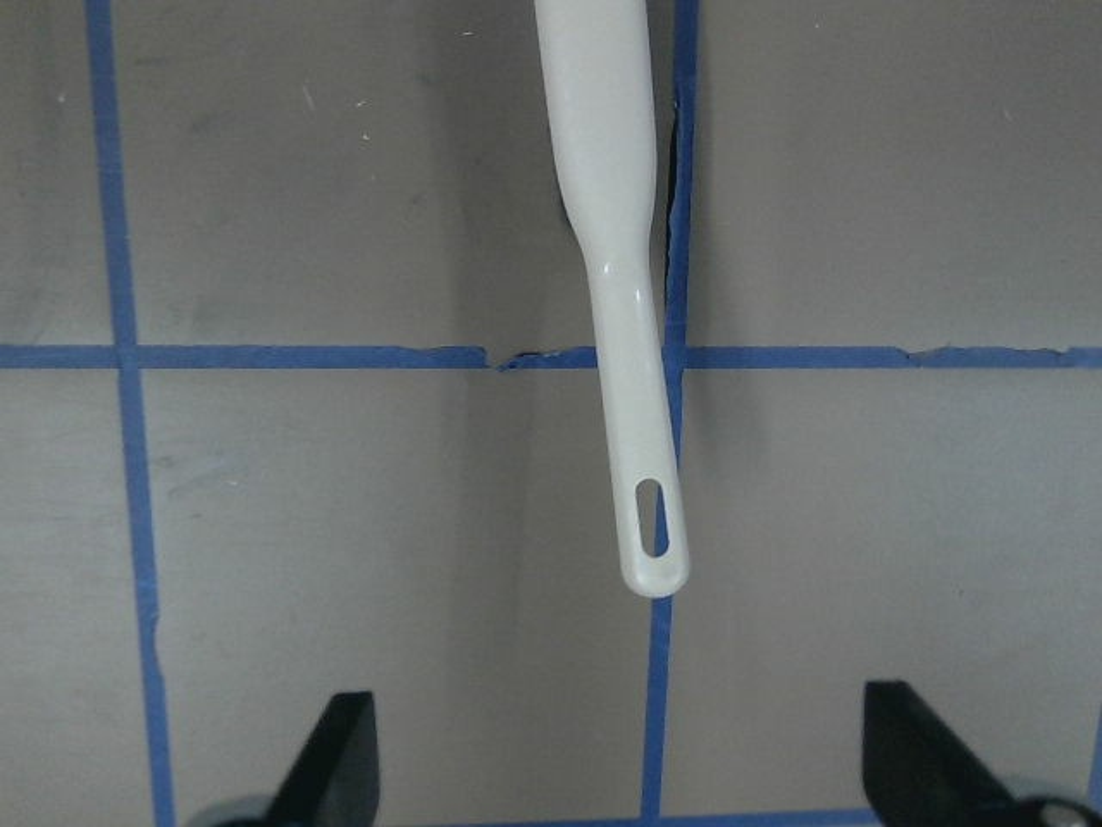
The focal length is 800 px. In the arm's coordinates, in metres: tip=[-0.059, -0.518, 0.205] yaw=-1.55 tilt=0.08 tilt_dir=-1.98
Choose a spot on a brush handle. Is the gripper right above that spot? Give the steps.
Brush handle: pixel (594, 47)
Spot straight below the gripper: (550, 480)
Offset right in the image ≈ 0.017 m
Offset up in the image ≈ 0.170 m
Image right, in the arm's axes = (cos(yaw), sin(yaw)) = (cos(-1.55), sin(-1.55)) = (0.021, -1.000)
Image up, in the arm's axes = (-sin(yaw), cos(yaw)) = (1.000, 0.021)
Move = offset right · image right + offset up · image up = 0.017 · (0.021, -1.000) + 0.170 · (1.000, 0.021) = (0.170, -0.013) m
Target = tip + move = (-0.059, -0.518) + (0.170, -0.013) = (0.111, -0.531) m
Length of the move = √(0.170² + (-0.013)²) = 0.170 m
Lined up (within 0.02 m)? 0.170 ≥ 0.02, so no
